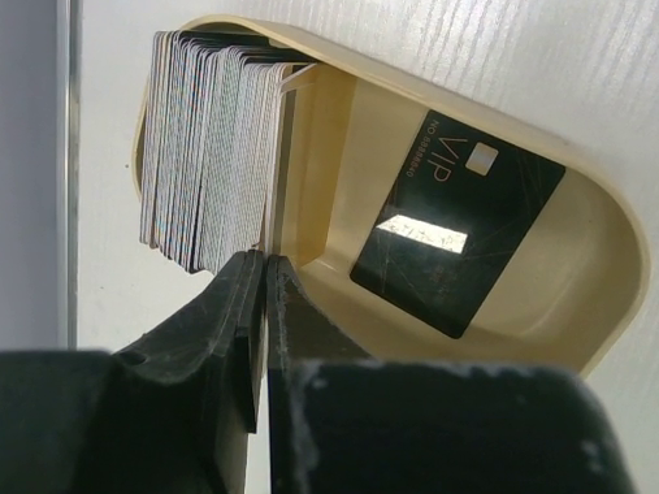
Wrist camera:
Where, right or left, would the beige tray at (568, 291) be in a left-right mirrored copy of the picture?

Left.

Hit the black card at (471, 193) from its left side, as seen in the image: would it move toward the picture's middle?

No.

